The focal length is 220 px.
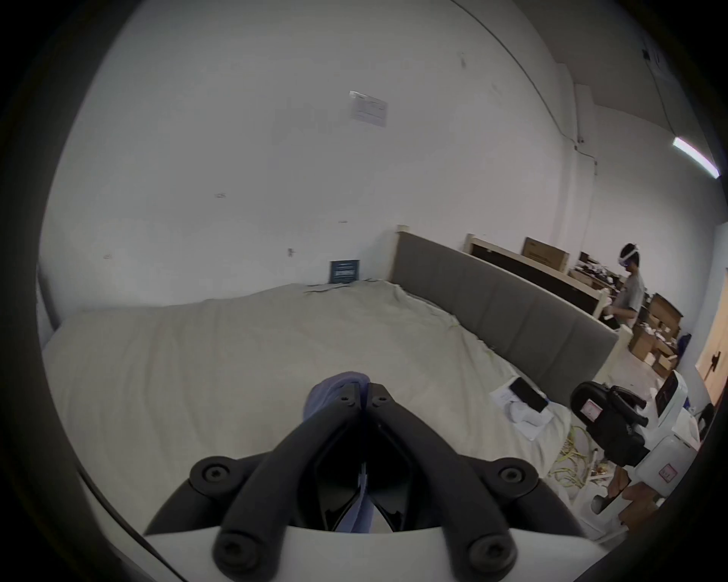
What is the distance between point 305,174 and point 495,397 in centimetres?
115.8

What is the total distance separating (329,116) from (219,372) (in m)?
1.136

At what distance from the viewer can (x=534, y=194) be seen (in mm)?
2109

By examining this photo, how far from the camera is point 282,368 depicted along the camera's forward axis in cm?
56.2

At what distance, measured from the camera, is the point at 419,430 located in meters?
0.067

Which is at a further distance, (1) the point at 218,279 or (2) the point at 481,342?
(1) the point at 218,279

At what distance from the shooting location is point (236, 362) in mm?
540

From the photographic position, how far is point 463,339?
754 mm

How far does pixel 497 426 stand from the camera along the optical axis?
43.6cm

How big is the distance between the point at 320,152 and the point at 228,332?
0.874m

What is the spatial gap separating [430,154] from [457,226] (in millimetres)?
631

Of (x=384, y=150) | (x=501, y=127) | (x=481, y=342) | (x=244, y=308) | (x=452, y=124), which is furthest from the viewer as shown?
(x=501, y=127)

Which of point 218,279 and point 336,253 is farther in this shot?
point 336,253

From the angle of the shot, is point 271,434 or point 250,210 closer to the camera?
point 271,434

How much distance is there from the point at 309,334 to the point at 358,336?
17.0cm

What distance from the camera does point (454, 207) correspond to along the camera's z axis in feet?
4.776

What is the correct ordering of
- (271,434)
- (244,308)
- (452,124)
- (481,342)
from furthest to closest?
1. (452,124)
2. (244,308)
3. (481,342)
4. (271,434)

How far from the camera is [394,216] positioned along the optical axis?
123.4 centimetres

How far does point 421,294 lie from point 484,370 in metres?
0.504

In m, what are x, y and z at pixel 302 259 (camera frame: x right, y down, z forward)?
(-0.317, -0.164, 1.061)

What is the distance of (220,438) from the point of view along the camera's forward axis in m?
0.325

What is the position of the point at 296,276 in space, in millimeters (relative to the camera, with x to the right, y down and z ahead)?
(-355, -79, 1083)

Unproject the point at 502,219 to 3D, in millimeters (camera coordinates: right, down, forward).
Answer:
(1454, -762, 1883)
